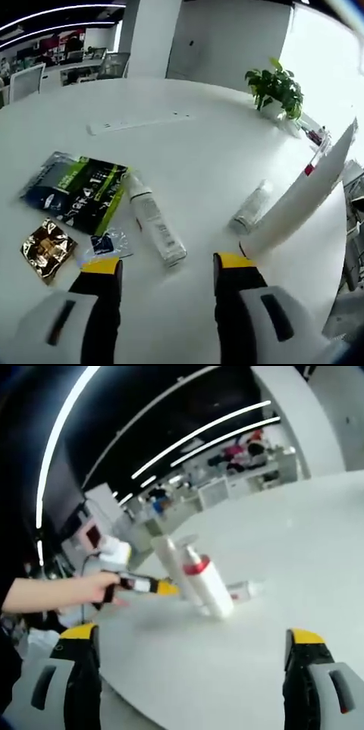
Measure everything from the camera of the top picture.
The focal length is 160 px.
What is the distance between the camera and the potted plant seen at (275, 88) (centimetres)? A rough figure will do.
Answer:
~62 centimetres
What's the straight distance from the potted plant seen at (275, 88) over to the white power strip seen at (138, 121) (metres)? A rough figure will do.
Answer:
~0.74 metres
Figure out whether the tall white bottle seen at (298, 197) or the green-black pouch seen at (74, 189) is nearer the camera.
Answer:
the tall white bottle
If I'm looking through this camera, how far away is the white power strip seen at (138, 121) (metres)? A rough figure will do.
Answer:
~0.35 metres
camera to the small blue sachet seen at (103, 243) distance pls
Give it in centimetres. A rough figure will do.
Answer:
~15 centimetres
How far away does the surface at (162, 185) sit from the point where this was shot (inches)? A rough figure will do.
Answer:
~9 inches
